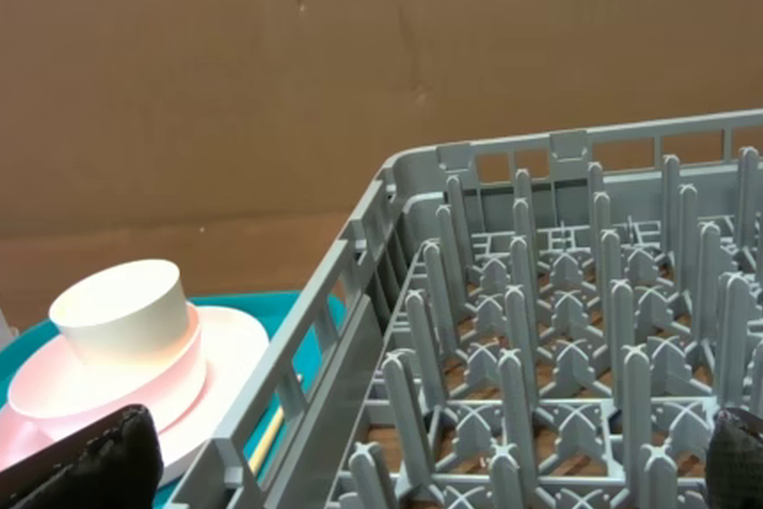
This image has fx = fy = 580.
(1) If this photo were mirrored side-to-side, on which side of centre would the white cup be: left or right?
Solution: Right.
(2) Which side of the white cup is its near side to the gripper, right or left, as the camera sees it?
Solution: Right.
